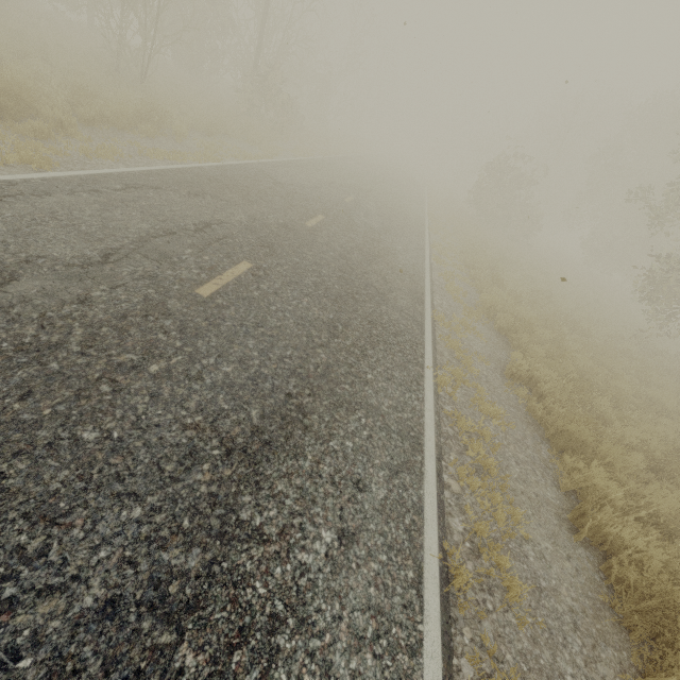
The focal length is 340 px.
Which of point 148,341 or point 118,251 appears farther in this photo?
point 118,251

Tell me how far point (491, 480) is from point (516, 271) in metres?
14.7

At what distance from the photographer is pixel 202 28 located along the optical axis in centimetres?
2095

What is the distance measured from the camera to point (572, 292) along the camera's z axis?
1820cm

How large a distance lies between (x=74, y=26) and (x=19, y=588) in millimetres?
29530

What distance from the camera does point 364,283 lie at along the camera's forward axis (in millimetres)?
7527

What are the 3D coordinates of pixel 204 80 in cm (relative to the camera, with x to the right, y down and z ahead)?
(-936, -1796, 2350)

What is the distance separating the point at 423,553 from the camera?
10.4 ft

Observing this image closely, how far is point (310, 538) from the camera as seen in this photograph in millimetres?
2793

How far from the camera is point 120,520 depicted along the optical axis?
232 cm

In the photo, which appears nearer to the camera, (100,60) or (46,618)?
(46,618)

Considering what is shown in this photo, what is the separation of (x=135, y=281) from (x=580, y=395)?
8209 millimetres

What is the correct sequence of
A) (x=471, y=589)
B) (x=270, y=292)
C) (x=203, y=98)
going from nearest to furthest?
(x=471, y=589) < (x=270, y=292) < (x=203, y=98)

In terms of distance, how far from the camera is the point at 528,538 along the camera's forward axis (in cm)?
399

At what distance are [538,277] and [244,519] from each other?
18.8 m

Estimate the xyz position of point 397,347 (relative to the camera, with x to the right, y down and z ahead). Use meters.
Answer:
(1.01, 0.14, 5.95)

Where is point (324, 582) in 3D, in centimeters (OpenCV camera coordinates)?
(-12, 185, 259)

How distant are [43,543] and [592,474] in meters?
5.95

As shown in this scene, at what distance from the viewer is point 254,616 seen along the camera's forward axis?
2.24 meters

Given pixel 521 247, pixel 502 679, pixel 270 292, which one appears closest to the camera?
pixel 502 679

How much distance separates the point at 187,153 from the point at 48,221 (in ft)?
23.7

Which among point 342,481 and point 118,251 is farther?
point 118,251

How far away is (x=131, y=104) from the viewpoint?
36.1 ft
